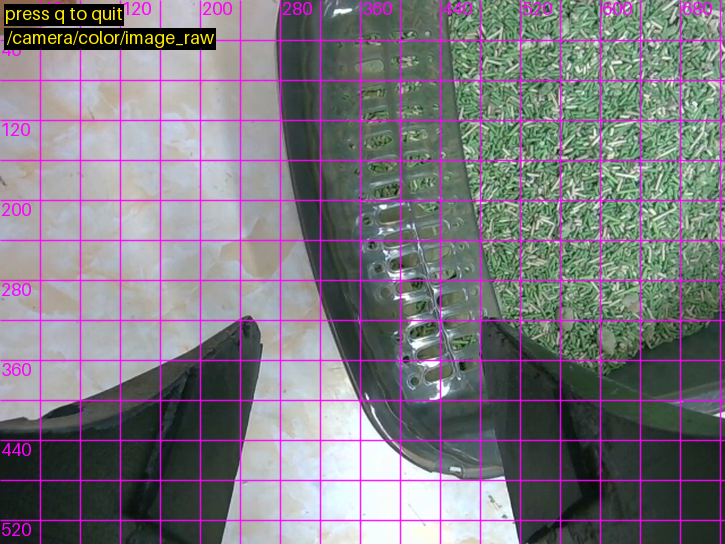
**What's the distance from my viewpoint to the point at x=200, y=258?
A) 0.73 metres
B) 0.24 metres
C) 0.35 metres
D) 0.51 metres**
B

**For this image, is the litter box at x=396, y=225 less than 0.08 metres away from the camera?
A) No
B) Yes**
A

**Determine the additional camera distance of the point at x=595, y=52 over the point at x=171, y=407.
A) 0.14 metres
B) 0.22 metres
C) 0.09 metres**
A

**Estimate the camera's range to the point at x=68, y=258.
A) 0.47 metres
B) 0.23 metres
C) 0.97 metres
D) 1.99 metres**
B

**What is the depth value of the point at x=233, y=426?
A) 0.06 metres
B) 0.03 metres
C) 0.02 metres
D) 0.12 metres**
D

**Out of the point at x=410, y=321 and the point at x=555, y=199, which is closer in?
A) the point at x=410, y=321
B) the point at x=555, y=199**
A

